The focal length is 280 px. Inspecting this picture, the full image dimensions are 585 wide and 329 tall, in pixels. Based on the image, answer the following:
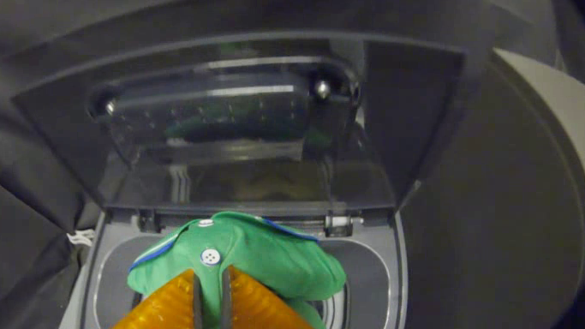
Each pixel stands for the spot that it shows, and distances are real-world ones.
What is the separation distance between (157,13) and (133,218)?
36.9cm

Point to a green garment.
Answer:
[259, 256]

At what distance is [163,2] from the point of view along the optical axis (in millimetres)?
332

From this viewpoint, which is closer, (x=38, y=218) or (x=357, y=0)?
(x=357, y=0)

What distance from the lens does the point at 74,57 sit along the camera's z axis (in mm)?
361

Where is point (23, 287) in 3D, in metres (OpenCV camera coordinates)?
(-1.061, 0.636, 0.613)

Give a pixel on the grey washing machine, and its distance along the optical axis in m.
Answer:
(370, 278), 0.263 m

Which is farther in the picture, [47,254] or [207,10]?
[47,254]

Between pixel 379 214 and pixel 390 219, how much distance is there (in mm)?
15

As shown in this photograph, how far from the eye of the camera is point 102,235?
0.250 metres

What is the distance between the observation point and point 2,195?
1.575 ft

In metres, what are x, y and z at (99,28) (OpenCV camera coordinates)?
(-0.309, -0.275, 0.331)

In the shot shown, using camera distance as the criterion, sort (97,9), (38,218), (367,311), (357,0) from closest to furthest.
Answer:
(367,311)
(97,9)
(357,0)
(38,218)

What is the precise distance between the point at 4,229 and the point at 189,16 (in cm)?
95.5

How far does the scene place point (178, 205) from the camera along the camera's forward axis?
262mm

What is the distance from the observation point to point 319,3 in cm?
39.6

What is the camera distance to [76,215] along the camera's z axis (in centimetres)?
80.7

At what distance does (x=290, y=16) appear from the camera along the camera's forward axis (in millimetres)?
411

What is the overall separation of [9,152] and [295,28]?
0.865 metres
